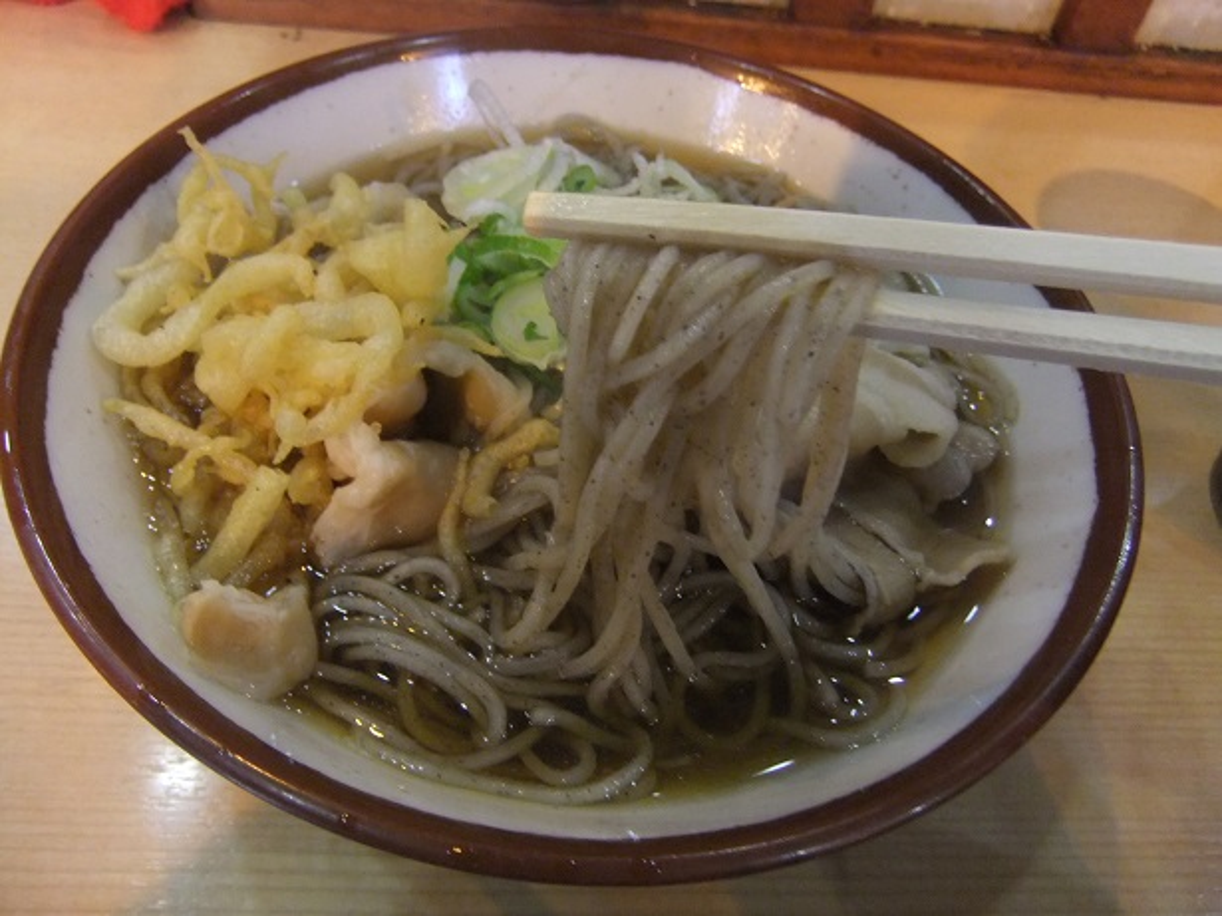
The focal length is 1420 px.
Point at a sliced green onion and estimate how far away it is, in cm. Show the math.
Position in the image: (527, 324)
Edge pixels: (513, 285), (543, 368)
Span in pixels = √((543 − 513)² + (368 − 285)²) = 88 px
Physical span ≈ 1.5 cm
Depth = focal length × physical span / span in pixels = 1420 × 1.5 / 88 = 24.2 cm
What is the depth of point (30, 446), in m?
0.211
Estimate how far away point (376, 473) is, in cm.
22.6
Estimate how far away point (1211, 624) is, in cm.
25.0
